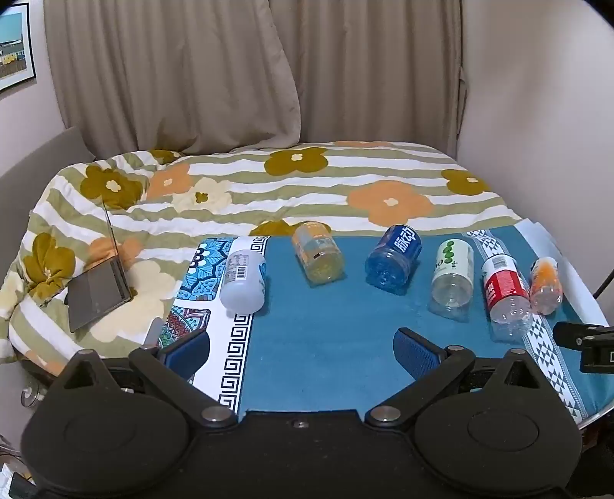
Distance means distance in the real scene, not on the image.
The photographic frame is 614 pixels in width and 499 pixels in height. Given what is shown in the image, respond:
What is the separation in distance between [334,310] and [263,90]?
46.28 inches

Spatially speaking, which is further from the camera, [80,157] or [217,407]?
[80,157]

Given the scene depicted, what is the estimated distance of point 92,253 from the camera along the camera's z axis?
775 millimetres

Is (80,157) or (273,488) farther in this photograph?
(80,157)

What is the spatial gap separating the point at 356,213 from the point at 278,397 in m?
0.666

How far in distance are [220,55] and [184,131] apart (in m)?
0.475

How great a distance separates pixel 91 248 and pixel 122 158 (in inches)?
25.37

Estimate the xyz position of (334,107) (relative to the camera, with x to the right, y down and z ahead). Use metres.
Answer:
(0.165, -0.797, 1.274)

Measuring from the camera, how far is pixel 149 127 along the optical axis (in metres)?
1.230

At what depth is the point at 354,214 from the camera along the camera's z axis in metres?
0.848

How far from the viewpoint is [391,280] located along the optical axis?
1.253 ft

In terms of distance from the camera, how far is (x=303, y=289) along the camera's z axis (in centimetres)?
41.0

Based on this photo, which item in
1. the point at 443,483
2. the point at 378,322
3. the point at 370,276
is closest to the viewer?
the point at 443,483

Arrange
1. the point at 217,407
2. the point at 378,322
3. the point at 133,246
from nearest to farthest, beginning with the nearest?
the point at 217,407, the point at 378,322, the point at 133,246

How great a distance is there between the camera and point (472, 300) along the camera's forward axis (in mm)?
368

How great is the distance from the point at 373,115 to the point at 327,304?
128.0 centimetres

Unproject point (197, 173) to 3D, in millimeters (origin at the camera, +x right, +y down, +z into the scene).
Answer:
(-441, -397, 1116)

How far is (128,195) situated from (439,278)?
1.191 meters

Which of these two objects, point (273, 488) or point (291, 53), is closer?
point (273, 488)

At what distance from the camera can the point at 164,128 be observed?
1271 mm

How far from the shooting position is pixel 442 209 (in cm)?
83.7

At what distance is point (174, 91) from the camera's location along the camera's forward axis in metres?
1.142

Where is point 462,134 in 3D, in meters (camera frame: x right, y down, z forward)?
(0.836, -0.685, 1.197)
